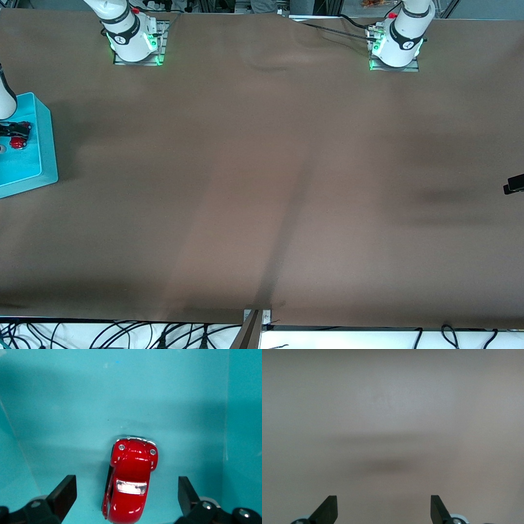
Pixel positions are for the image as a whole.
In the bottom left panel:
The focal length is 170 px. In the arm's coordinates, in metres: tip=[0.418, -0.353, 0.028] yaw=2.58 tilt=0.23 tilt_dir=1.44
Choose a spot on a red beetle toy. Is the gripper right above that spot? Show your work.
Red beetle toy: pixel (129, 487)
Where the gripper would land: (128, 480)
Offset right in the image ≈ 0.001 m
Offset up in the image ≈ -0.007 m
Image right, in the arm's axes = (cos(yaw), sin(yaw)) = (cos(2.58), sin(2.58)) = (-0.846, 0.533)
Image up, in the arm's axes = (-sin(yaw), cos(yaw)) = (-0.533, -0.846)
Move = offset right × image right + offset up × image up = 0.001 × (-0.846, 0.533) + (-0.007) × (-0.533, -0.846) = (0.003, 0.006) m
Goal = tip + move = (0.418, -0.353) + (0.003, 0.006) = (0.421, -0.347) m
Distance to move = √(0.003² + 0.006²) = 0.007 m
Lined up (within 0.02 m)? 0.007 < 0.02, so yes
